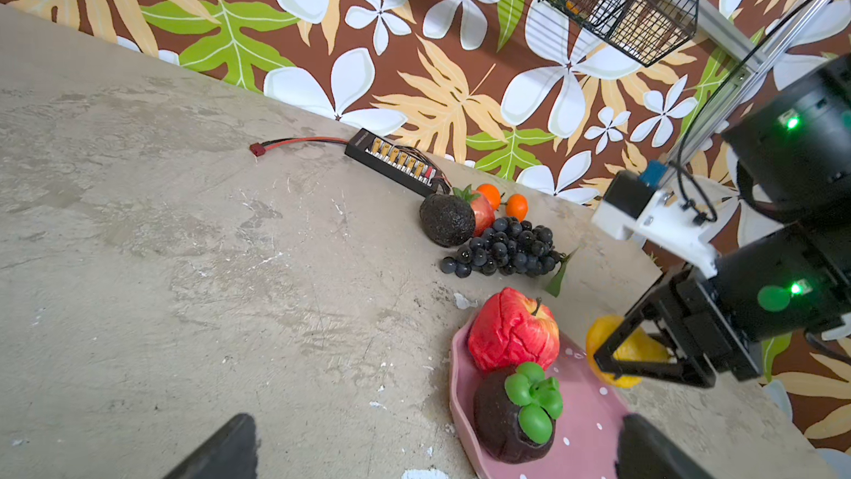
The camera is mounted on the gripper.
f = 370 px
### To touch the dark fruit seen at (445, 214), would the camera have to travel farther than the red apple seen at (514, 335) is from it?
yes

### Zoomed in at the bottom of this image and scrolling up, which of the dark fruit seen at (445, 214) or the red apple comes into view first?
the red apple

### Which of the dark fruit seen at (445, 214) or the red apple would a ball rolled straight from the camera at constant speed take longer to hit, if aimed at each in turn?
the dark fruit

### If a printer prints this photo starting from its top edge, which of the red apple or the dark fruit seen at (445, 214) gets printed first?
the dark fruit

